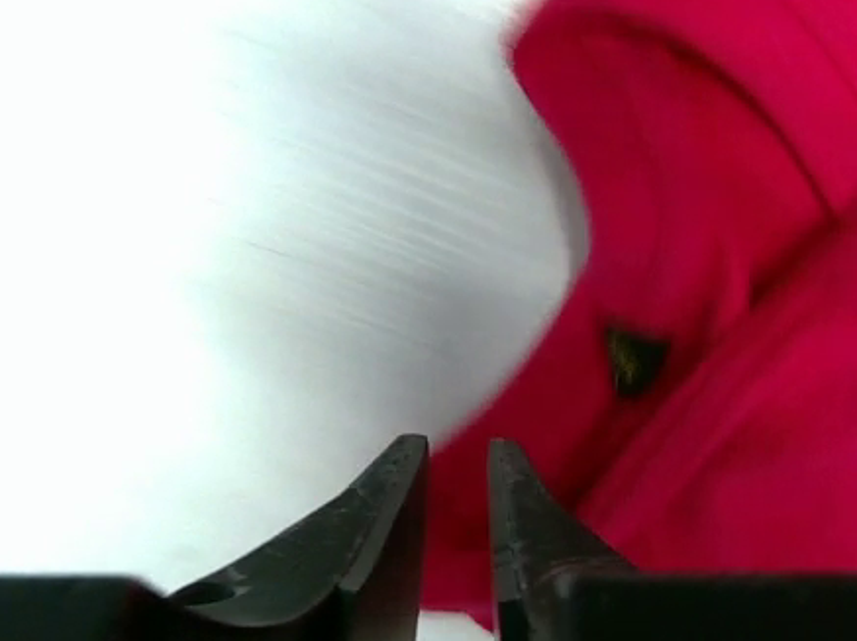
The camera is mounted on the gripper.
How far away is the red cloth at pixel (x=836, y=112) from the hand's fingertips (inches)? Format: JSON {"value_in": 3.9}
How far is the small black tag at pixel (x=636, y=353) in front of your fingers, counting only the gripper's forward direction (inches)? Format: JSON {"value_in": 1.2}
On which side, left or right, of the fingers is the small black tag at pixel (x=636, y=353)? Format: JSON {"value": "right"}
